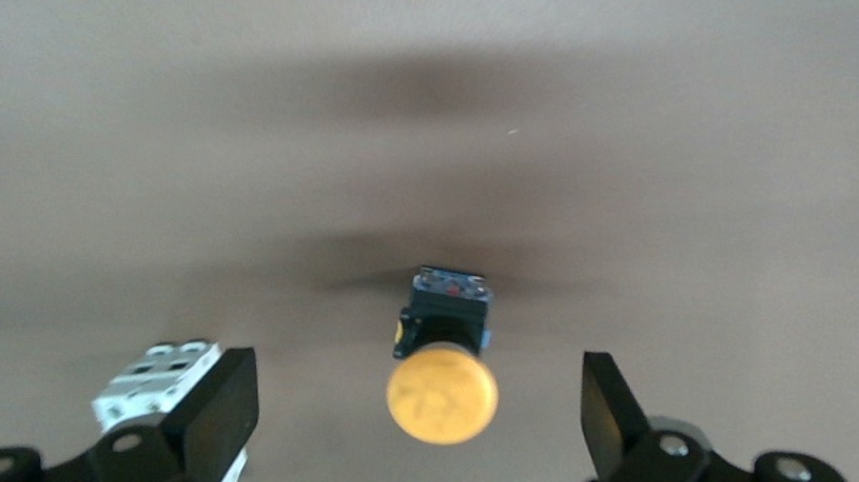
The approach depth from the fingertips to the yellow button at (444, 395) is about 0.03 m.
